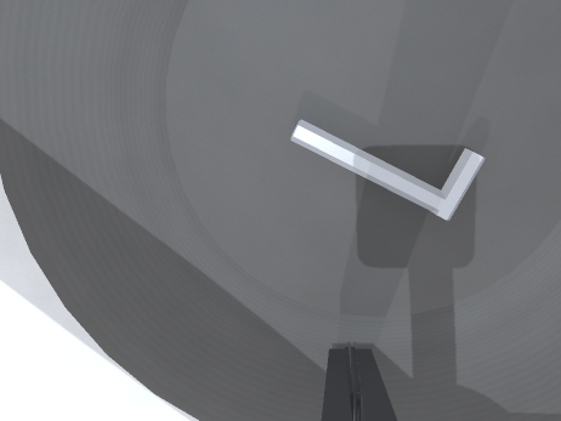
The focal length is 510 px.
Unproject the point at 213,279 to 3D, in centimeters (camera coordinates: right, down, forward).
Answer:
(-2.4, 2.5, 18.4)

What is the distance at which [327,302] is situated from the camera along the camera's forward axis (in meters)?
0.19

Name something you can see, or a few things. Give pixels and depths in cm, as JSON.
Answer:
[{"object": "plate", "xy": [404, 68], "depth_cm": 16.5}, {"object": "hex key", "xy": [390, 174], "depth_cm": 16.6}]

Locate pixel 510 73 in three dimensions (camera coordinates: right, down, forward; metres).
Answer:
(0.076, -0.045, 0.162)

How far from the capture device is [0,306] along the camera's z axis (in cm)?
20.1

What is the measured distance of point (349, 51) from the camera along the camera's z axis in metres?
0.17

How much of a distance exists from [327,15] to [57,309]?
5.76 inches

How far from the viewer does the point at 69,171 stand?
17.4 centimetres

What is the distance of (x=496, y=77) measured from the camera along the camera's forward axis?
163 mm

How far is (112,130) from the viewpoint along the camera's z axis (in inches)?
6.80

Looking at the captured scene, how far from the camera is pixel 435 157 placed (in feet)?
0.56

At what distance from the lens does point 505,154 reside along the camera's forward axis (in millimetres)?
168
